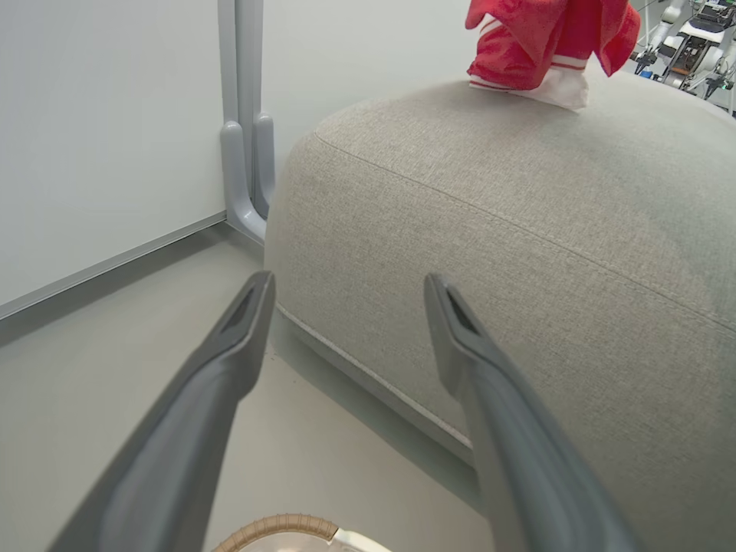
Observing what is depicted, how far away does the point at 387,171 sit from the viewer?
0.355m

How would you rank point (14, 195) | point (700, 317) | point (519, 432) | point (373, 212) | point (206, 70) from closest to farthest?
point (519, 432)
point (700, 317)
point (373, 212)
point (14, 195)
point (206, 70)

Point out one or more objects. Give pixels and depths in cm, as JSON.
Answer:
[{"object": "grey post", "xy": [242, 115], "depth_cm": 64.4}, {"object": "grey seat", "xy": [537, 269], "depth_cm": 29.8}]

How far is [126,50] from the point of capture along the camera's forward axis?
44.5cm

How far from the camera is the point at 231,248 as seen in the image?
0.762 metres

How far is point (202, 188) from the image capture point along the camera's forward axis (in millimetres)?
641

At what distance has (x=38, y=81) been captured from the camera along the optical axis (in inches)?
15.09

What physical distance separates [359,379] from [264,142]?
19.11 inches

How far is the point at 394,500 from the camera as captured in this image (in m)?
0.453

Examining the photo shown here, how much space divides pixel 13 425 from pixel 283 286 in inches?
15.32

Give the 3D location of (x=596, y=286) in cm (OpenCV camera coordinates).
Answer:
(17.0, 0.8, 28.5)

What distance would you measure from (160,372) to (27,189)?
0.292 m

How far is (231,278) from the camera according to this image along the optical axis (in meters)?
0.694

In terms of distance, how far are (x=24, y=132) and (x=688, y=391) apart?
683mm

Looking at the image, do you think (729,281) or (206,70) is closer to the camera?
(729,281)

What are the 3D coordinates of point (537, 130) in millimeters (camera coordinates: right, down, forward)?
(177, -152, 404)

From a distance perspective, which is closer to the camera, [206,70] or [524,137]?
[524,137]

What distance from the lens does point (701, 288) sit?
0.885ft
